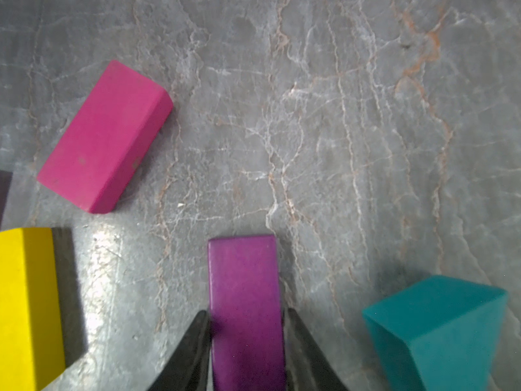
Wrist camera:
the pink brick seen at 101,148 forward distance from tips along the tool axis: 3 cm.
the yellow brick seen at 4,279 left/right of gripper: Left.
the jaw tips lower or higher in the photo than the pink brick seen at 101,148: Lower.
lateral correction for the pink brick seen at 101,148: Left.
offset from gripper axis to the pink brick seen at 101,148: Left 6 cm / up 6 cm.
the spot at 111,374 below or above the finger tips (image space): Below.
